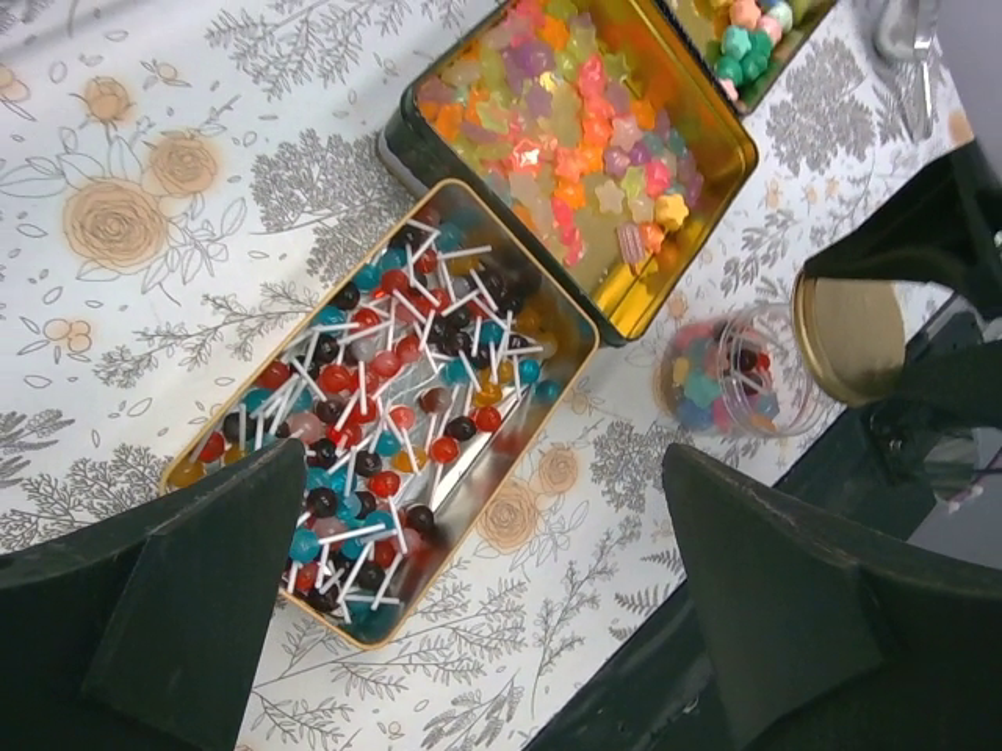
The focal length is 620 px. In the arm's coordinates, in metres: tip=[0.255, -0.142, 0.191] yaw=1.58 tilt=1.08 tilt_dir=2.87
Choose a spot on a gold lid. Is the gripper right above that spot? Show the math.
Gold lid: pixel (847, 319)
Where the gripper would land: (328, 458)
Error right in the image ≈ 0.241 m
Error up in the image ≈ 0.073 m
Image right, in the arm's axes = (cos(yaw), sin(yaw)) = (cos(1.58), sin(1.58)) = (-0.009, 1.000)
Image up, in the arm's axes = (-sin(yaw), cos(yaw)) = (-1.000, -0.009)
Move = error right · image right + error up · image up = 0.241 · (-0.009, 1.000) + 0.073 · (-1.000, -0.009) = (-0.075, 0.240) m
Target = tip + move = (0.255, -0.142) + (-0.075, 0.240) = (0.180, 0.098) m
Distance to move = √((-0.075)² + 0.240²) = 0.251 m
Lined up (within 0.02 m)? 0.251 ≥ 0.02, so no
